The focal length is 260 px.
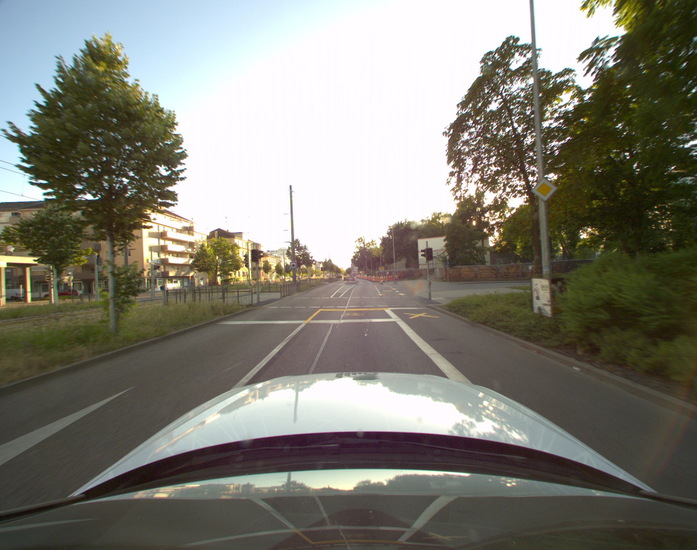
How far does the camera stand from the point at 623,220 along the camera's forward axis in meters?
14.2

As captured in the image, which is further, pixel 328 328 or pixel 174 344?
pixel 328 328

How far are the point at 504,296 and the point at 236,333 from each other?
926 cm

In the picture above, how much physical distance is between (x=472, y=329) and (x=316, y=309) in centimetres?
696

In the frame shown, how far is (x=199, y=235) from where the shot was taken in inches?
2636

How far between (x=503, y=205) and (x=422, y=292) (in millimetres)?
11788

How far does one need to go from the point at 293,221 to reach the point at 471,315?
63.3 ft

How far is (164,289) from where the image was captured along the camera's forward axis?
1247 cm

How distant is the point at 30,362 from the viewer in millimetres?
4336

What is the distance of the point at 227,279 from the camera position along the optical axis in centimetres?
7717

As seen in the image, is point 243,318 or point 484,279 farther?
point 484,279

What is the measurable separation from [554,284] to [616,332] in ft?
6.81

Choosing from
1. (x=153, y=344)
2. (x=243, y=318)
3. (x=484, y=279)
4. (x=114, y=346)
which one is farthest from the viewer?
(x=484, y=279)

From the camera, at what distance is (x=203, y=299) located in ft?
35.8

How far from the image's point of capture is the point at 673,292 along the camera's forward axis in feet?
12.2

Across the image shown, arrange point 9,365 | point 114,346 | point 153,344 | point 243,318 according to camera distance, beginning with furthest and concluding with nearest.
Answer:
point 243,318, point 153,344, point 114,346, point 9,365

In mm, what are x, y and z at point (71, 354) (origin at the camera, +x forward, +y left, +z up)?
(4788, 5184, -1466)

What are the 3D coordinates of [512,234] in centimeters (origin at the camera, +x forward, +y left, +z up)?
(1062, -648, 158)

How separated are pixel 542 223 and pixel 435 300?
6.10 meters

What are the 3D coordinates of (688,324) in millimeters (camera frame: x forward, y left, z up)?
(3244, -4173, -625)

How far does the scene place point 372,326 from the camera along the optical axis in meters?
7.54

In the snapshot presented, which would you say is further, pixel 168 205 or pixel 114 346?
pixel 168 205

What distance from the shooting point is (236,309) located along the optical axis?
1139cm
